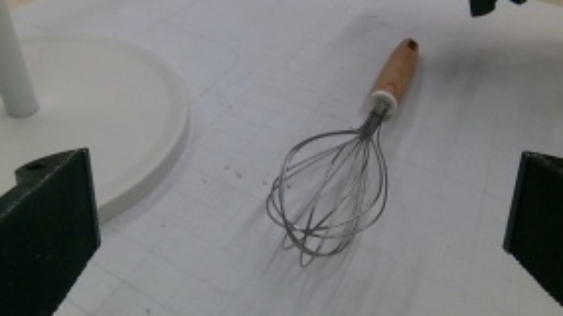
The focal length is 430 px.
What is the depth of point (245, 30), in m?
0.407
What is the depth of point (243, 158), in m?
0.270
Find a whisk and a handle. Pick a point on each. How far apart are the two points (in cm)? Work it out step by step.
Whisk: pixel (326, 198), depth ≈ 24.9 cm
Handle: pixel (400, 68), depth ≈ 33.2 cm
Offset in the image plane ≈ 11.4 cm
Depth offset = 33.2 − 24.9 = 8.3 cm
Total distance = √(offset in the image plane² + depth offset²) = √(11.4² + 8.3²) = 14.1 cm
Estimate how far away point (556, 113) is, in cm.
33.8
